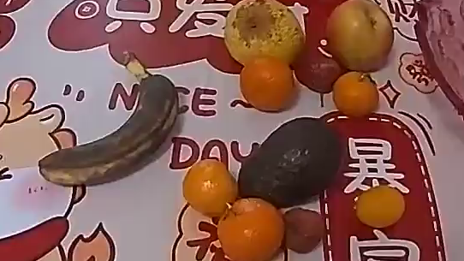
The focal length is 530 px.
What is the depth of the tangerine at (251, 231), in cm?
35.3
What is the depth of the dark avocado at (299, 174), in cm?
38.4
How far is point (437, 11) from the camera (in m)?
0.468
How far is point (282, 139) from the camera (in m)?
0.370
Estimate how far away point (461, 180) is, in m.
0.410
